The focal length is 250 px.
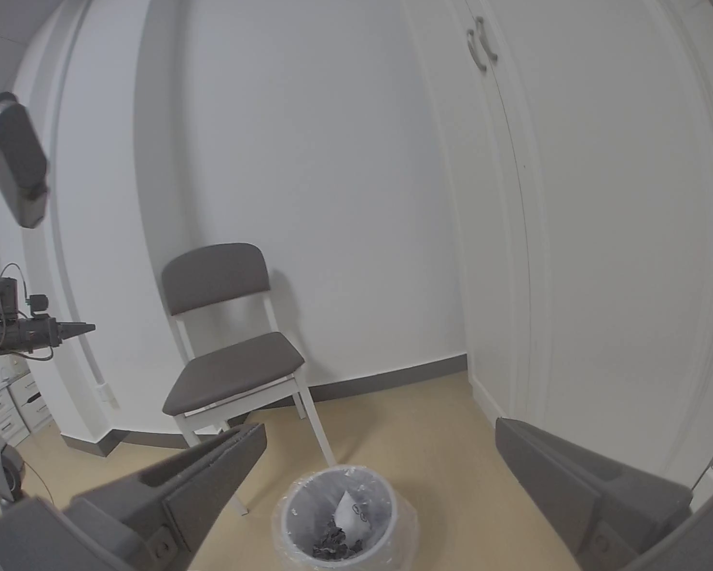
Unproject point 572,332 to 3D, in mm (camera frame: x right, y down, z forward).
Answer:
(350, 72, 314)

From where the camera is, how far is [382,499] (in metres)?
0.395

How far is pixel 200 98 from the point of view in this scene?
0.893 m

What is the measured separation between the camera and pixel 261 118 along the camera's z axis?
36.15 inches

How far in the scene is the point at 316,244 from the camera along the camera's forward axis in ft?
3.333

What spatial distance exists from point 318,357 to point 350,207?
66.5 centimetres

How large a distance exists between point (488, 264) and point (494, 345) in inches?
9.11

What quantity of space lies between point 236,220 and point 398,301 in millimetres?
775

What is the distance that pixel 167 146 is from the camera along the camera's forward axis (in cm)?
88.0

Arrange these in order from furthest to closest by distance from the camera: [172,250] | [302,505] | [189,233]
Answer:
[189,233]
[172,250]
[302,505]

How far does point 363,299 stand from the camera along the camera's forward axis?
105.3 cm

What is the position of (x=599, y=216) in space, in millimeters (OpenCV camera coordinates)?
(312, -95, 231)

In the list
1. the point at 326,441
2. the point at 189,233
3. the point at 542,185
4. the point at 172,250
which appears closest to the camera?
the point at 542,185

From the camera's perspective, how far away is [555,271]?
1.129 feet

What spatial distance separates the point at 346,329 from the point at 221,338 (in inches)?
23.63

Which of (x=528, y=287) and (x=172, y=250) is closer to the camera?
(x=528, y=287)

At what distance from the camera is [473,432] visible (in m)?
0.733

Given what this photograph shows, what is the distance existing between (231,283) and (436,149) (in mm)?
954

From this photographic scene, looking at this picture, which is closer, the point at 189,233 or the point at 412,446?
the point at 412,446

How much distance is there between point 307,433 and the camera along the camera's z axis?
925 millimetres

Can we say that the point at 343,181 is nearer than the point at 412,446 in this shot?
No

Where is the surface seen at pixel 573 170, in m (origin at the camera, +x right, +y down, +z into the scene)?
(0.299, -0.168, 0.257)

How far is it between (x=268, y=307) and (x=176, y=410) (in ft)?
1.715
